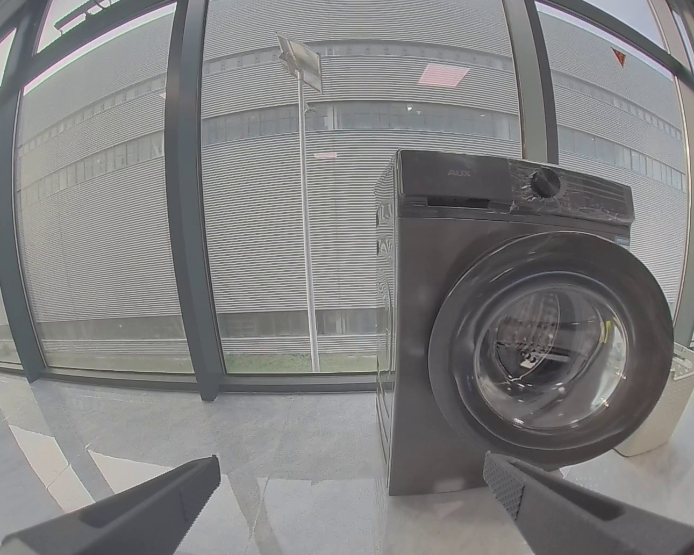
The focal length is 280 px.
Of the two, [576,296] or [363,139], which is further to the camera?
[363,139]

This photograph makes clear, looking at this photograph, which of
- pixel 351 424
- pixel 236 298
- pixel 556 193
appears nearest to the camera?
pixel 556 193

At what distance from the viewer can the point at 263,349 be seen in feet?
4.056

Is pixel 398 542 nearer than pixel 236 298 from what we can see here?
Yes

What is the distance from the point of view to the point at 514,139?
1.091m

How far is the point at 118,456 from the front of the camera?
0.692m

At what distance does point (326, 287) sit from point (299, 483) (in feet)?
2.505

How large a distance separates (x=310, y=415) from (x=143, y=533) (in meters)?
1.088

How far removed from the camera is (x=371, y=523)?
0.531m

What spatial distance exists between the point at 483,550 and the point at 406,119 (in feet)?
4.716

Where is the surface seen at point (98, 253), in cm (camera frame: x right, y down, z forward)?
(-125.0, -16.4, 112.9)

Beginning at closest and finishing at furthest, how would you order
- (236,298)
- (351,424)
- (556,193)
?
(556,193) < (351,424) < (236,298)

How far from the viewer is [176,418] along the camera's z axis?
37.61 inches

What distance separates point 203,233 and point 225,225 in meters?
0.104

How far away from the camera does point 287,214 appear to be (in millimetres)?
1146

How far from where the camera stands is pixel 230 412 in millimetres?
1020

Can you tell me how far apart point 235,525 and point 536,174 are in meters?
1.058

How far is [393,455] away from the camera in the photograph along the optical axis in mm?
572

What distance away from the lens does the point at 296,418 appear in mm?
994

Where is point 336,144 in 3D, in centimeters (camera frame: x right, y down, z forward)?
(-4.0, -53.9, 109.4)

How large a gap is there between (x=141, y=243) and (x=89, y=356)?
0.812 m

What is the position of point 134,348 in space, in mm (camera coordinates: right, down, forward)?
(-1119, 341, 1213)
